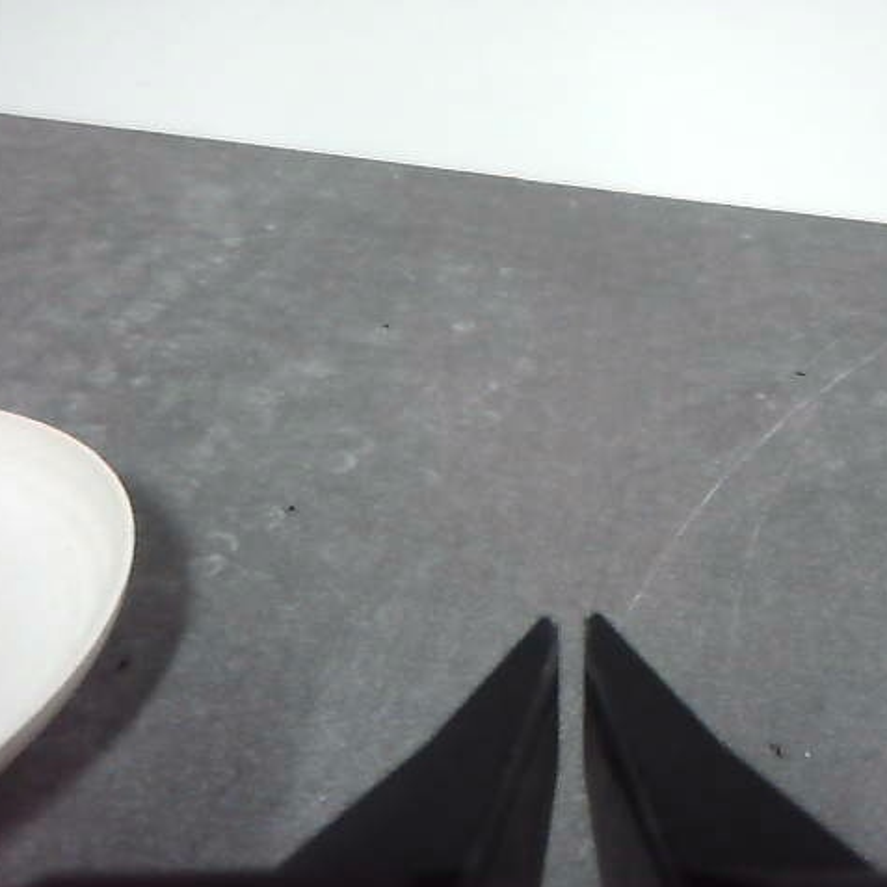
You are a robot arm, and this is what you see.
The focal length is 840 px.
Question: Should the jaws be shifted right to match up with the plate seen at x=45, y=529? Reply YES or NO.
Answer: NO

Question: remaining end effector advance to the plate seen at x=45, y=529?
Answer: approximately 14.9 centimetres

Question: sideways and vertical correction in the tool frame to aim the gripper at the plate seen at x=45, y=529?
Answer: left 17.5 centimetres / down 5.7 centimetres

